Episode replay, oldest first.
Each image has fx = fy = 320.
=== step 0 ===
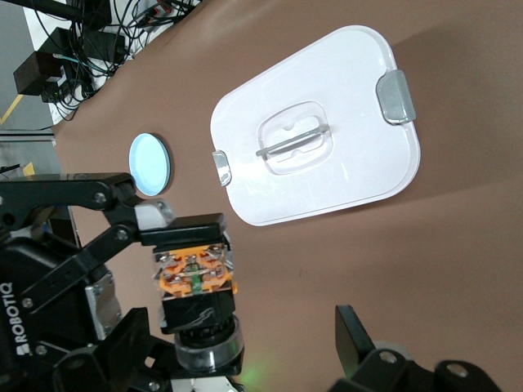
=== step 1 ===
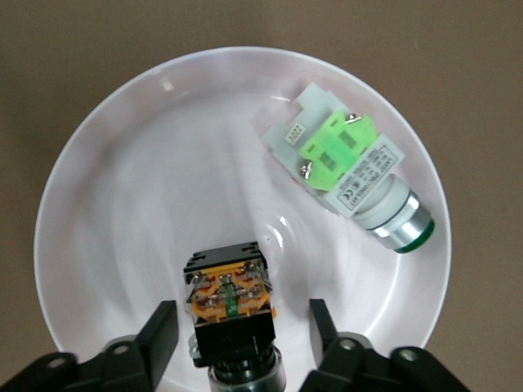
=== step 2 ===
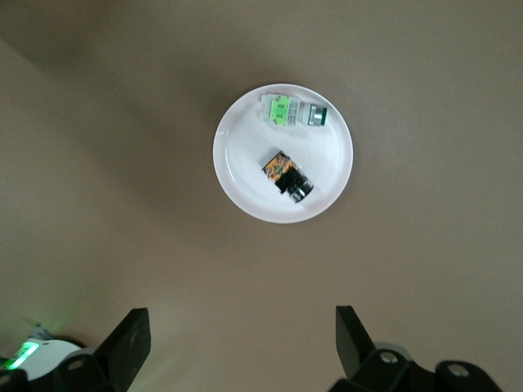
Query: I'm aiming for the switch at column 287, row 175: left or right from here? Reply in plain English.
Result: From the hand's current position, the switch at column 287, row 175 is to the right.
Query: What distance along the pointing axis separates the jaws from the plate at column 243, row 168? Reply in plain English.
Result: For the fingertips to be even with the plate at column 243, row 168, the arm must advance 11.4 inches.
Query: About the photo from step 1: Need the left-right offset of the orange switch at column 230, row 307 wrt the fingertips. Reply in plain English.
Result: The horizontal offset in the image from the tool tip to the orange switch at column 230, row 307 is 0.1 inches to the left.
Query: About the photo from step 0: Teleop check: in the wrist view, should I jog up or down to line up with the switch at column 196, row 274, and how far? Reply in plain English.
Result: From the hand camera's perspective, the switch at column 196, row 274 is offset from the gripper centerline by 1.2 inches up.
